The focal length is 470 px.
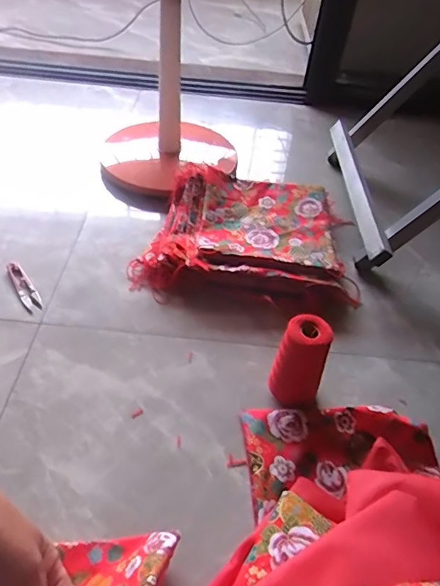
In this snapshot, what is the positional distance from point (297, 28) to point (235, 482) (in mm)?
1651

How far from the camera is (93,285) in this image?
70.4 centimetres

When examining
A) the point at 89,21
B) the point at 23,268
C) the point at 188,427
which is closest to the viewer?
the point at 188,427

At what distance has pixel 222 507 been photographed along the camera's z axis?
1.658ft

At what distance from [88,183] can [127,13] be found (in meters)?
0.835

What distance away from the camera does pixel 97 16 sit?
5.698 feet

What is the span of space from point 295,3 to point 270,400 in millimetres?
1781

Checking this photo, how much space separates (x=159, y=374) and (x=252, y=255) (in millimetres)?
227

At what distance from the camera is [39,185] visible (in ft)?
4.717

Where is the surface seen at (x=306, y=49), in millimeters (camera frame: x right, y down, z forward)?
(281, -796, 1525)

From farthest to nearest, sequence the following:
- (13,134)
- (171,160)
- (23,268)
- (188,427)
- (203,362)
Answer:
1. (13,134)
2. (171,160)
3. (23,268)
4. (203,362)
5. (188,427)

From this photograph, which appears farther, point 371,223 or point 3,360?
point 371,223

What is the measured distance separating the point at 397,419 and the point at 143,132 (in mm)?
739

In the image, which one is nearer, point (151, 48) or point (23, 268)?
point (23, 268)

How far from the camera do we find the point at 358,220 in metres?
0.787

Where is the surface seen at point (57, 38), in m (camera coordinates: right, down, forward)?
(-0.512, -0.804, 1.446)

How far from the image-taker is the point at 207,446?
0.547 m

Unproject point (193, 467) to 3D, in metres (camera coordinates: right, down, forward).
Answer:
(-0.030, 0.193, 0.532)

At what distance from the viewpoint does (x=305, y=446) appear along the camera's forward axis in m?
0.553

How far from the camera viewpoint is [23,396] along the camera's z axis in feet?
1.855

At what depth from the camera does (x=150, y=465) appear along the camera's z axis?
0.526 m

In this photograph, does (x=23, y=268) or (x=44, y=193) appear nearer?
(x=23, y=268)

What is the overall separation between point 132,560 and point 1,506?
0.173 m
